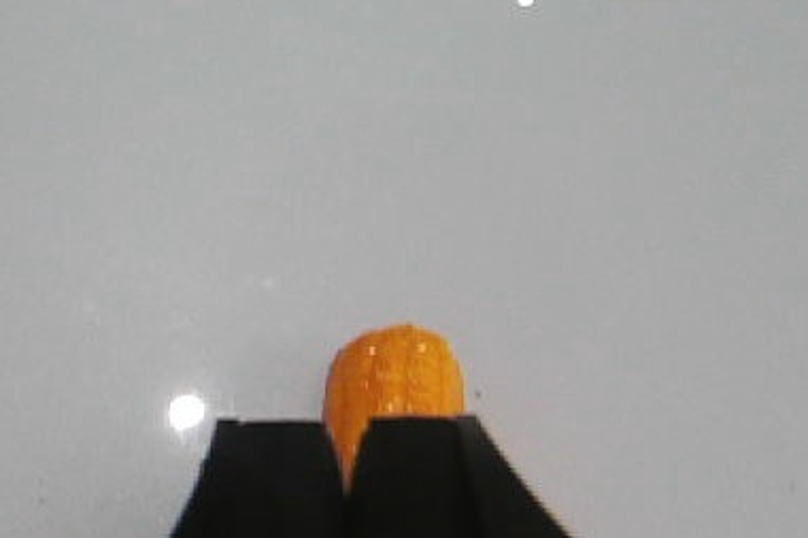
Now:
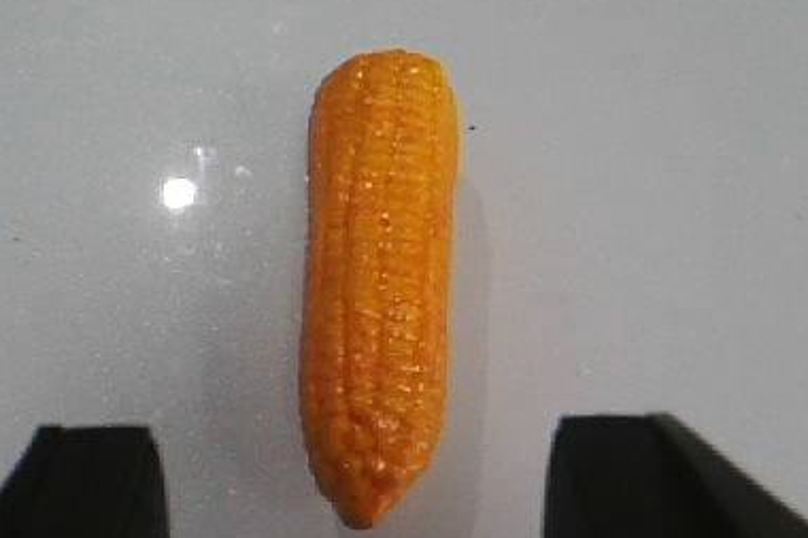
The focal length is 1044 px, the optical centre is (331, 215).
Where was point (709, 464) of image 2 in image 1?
on the gripper
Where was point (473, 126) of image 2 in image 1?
[478, 392]
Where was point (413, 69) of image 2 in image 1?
[421, 345]
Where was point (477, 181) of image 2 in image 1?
hidden
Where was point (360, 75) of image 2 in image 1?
[372, 351]
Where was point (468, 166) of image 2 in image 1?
hidden
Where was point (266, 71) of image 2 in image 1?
[282, 337]
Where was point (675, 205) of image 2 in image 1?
[671, 472]
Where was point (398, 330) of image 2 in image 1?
out of view
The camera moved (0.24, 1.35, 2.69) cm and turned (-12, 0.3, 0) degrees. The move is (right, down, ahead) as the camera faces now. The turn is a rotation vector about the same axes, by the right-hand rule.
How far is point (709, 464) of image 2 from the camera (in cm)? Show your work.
Match in image 1: it moves with the camera, so can't triangulate
Depth ≈ 9.8 cm
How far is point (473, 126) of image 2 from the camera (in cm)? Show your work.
Match in image 1: (478, 392)
Lens distortion: small
With the camera's turn undone = (478, 392) rotated by (12, -0.3, 0) degrees = (471, 172)
Disparity in y = 172 - 126 = 46 px
Pixels from centre = 172 - 215 = -43 px
Depth = (focal length · move down - pixels from centre · move ahead) / disparity = (1044 · 1.35 - (-43) · 2.69) / 46 = (1409.4 - (-115.67)) / 46 = 1525.07 / 46 = 33.2 cm
